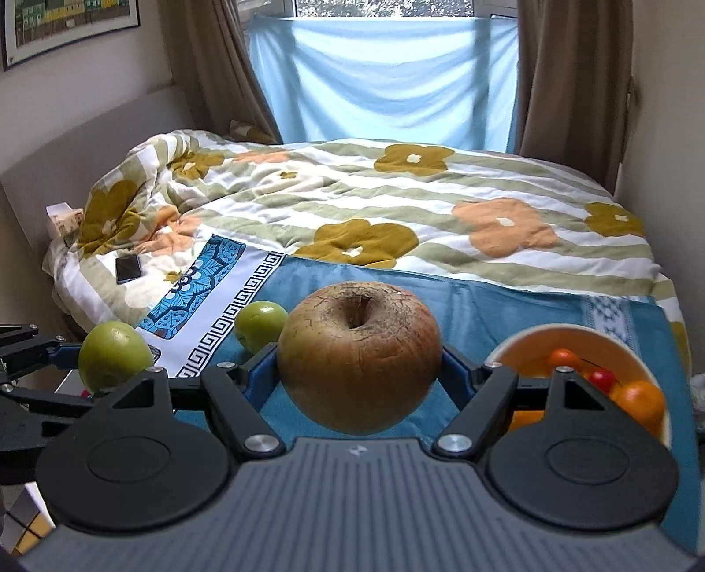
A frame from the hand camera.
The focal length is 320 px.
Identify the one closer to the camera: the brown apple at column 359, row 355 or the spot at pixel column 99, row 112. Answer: The brown apple at column 359, row 355
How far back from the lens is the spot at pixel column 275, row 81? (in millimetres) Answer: 1499 mm
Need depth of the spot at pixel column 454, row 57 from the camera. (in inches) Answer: 48.3 in
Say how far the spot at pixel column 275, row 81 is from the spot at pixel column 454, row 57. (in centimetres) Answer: 92.2 cm
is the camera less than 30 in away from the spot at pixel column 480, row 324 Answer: Yes
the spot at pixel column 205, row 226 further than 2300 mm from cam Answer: No
